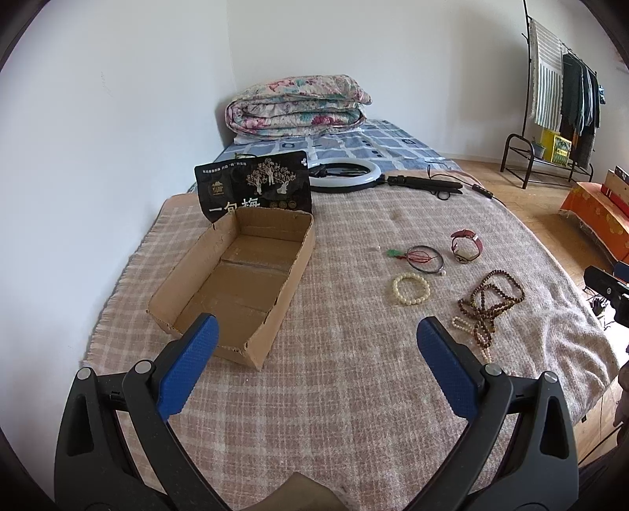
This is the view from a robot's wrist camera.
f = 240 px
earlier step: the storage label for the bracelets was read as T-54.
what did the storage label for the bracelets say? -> it said T-54.
What distance separates the empty cardboard box at 236,282 from the camera? -> The distance between the lens and the empty cardboard box at 236,282 is 0.371 m.
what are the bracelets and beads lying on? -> a checked cloth on a bed
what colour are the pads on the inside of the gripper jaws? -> they're blue.
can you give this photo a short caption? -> a gripper reaches over a bed with an open cardboard box and some beaded jewellery laid out on it.
